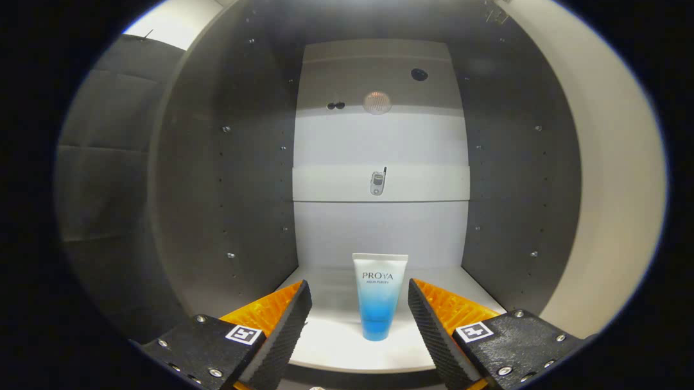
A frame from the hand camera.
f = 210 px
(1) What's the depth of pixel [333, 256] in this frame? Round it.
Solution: 16 in
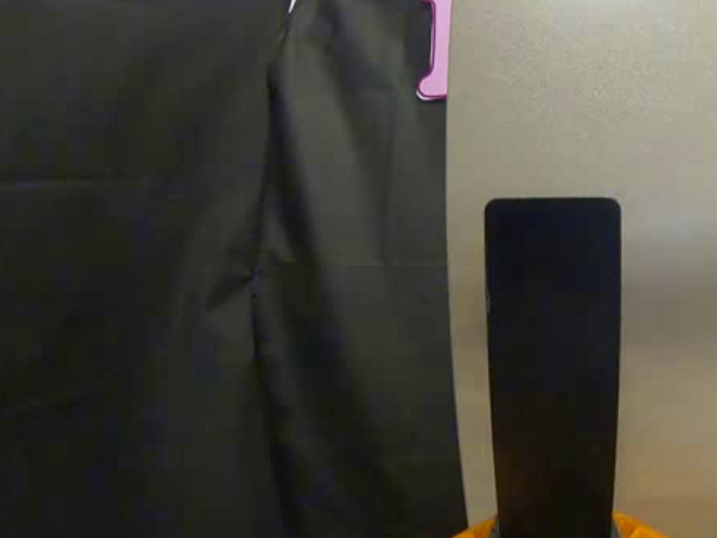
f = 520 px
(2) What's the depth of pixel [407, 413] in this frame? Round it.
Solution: 40 in
